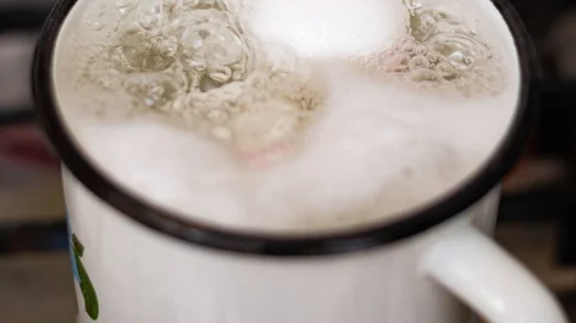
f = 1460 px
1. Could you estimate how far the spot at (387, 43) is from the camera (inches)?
About 11.5 in from the camera.
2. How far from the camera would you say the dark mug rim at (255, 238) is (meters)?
0.251 m or so.
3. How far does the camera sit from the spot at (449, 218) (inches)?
Somewhere near 10.1 in.
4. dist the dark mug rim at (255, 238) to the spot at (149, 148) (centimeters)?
Straight line: 3.0 cm.
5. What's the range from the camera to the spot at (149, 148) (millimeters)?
Around 269 mm.
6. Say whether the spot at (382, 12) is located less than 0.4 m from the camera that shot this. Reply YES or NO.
YES
